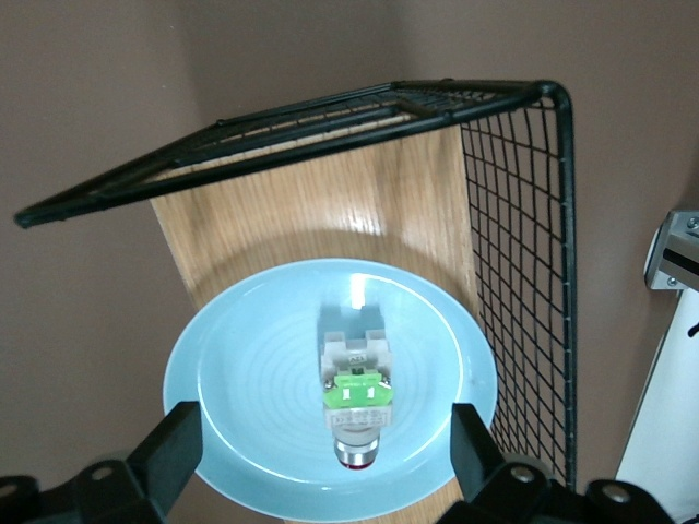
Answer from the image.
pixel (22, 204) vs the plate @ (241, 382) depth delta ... 11 cm
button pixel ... (355, 389)
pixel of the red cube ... Not found
